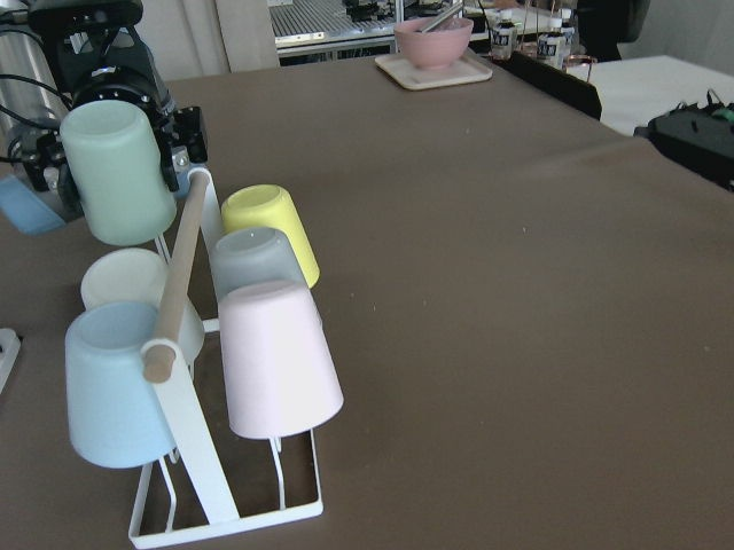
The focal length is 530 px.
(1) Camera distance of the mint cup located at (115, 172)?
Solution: 379 mm
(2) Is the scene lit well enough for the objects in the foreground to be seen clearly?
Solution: Yes, the lighting is sufficient for the foreground objects to be seen clearly.
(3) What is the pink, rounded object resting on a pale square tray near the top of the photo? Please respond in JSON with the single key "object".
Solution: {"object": "bowl"}
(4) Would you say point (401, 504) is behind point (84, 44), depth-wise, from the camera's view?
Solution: no
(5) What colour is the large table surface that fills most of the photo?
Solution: The table surface is brown.
